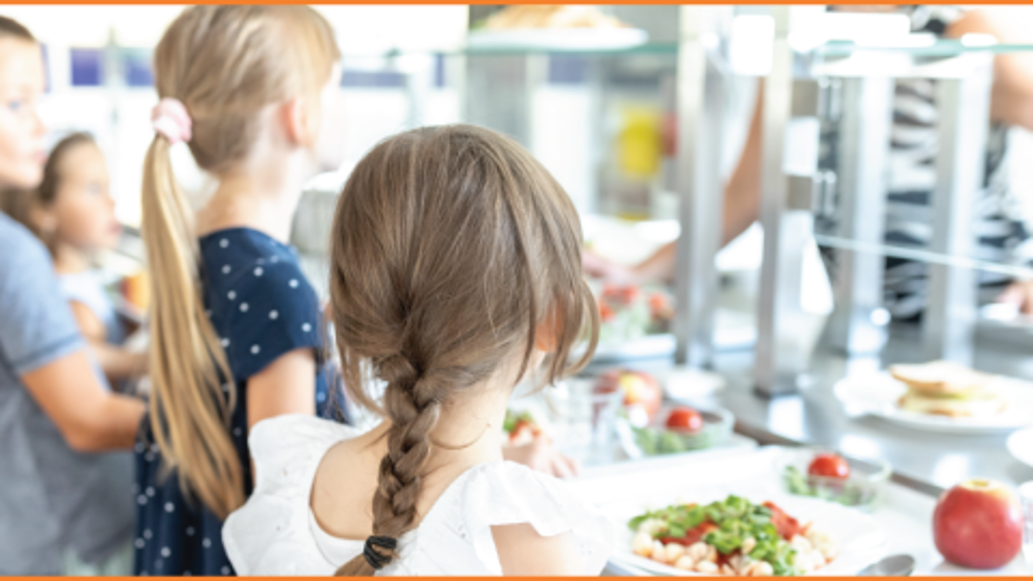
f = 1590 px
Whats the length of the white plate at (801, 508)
0.22 metres
